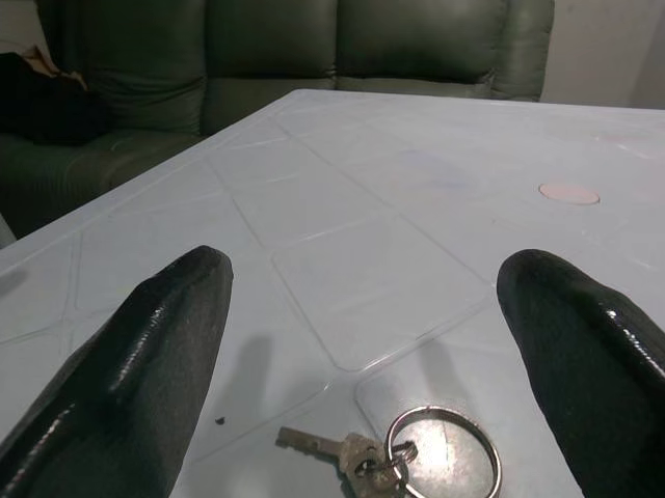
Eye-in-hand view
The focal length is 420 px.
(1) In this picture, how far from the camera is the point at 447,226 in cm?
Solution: The depth is 30.8 centimetres.
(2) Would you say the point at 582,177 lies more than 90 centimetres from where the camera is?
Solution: nope
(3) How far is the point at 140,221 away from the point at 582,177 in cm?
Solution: About 39.3 centimetres.
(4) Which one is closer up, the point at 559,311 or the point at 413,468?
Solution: Pretty sure it's the point at 559,311.
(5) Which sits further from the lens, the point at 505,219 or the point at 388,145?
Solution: Looks like the point at 388,145.
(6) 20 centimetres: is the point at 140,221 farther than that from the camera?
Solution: yep
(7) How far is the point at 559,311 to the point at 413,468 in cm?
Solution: That's roughly 9.4 centimetres.
